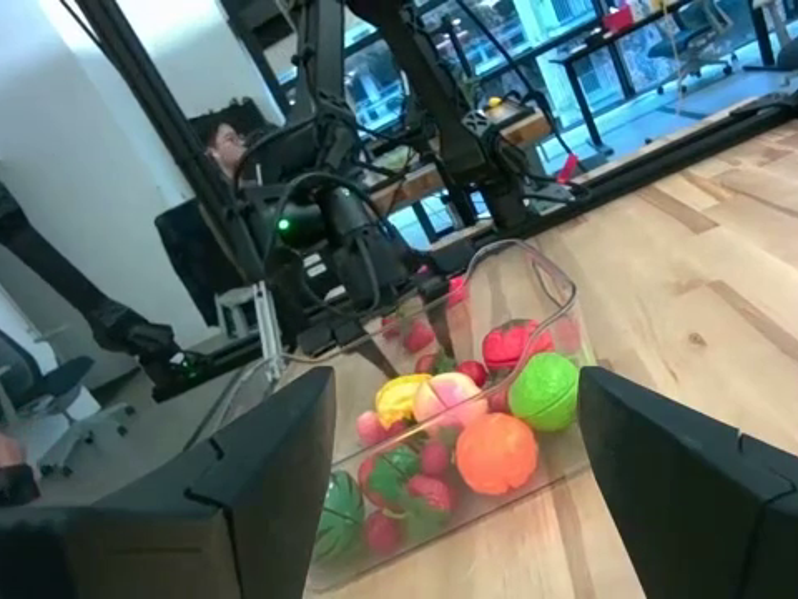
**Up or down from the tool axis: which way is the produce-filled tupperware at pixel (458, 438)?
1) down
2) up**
1)

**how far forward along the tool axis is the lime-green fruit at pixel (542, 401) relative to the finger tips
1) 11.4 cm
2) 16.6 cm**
2)

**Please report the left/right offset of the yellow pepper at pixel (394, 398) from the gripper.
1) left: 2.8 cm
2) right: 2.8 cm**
1)

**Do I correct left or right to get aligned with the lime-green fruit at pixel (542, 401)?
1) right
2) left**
1)

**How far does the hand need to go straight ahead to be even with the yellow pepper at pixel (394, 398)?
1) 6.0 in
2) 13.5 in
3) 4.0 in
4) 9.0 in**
4)

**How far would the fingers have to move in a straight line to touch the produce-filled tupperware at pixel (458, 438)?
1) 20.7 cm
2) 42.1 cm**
1)

